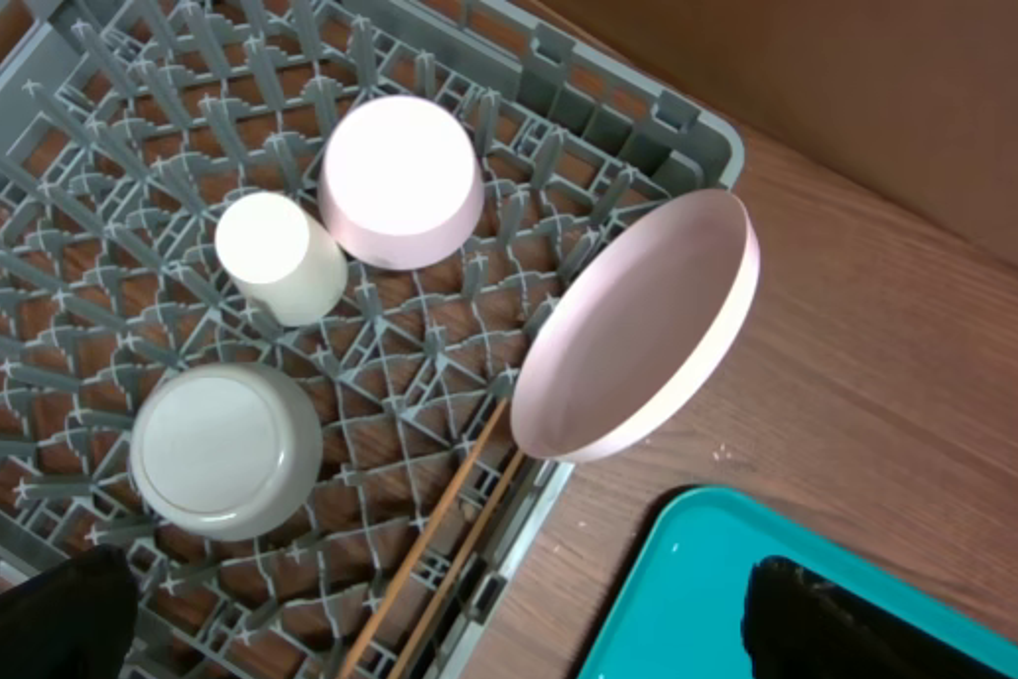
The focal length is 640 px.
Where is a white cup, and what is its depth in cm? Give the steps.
Pixel: (225, 435)
Edges: (130, 452), (321, 452)
Size in the image = 321 - 130 = 191 px
Real size ≈ 11.2 cm
Distance = focal length · real size / size in the image = 640 · 11.2 / 191 = 37.5 cm
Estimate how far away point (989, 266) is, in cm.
51.7
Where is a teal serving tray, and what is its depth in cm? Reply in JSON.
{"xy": [666, 658], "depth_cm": 45.3}
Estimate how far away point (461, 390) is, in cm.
47.2
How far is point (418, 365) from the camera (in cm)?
47.5
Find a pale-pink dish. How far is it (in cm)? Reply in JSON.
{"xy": [640, 331], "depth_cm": 38.8}
